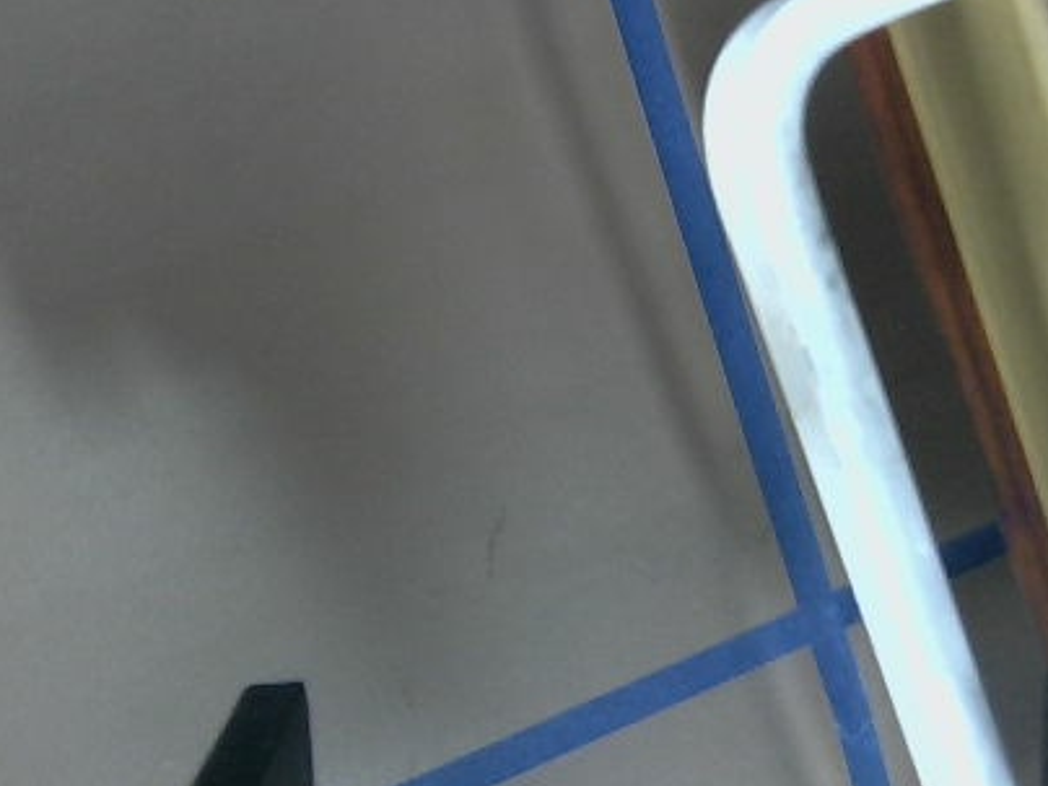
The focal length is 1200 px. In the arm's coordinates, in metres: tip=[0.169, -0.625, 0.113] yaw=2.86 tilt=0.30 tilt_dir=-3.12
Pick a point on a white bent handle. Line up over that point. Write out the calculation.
White bent handle: at (766, 71)
Going straight down, the gripper lands at: (491, 516)
Gap right in the image ≈ -0.001 m
Gap up in the image ≈ 0.079 m
Image right, in the arm's axes = (cos(yaw), sin(yaw)) = (cos(2.86), sin(2.86)) = (-0.961, 0.278)
Image up, in the arm's axes = (-sin(yaw), cos(yaw)) = (-0.278, -0.961)
Move = gap right × image right + gap up × image up = -0.001 × (-0.961, 0.278) + 0.079 × (-0.278, -0.961) = (-0.021, -0.076) m
New position = tip + move = (0.169, -0.625) + (-0.021, -0.076) = (0.148, -0.701) m
Length of the move = √((-0.021)² + (-0.076)²) = 0.079 m
Lined up before the move (within 0.02 m)? 0.079 ≥ 0.02, so no
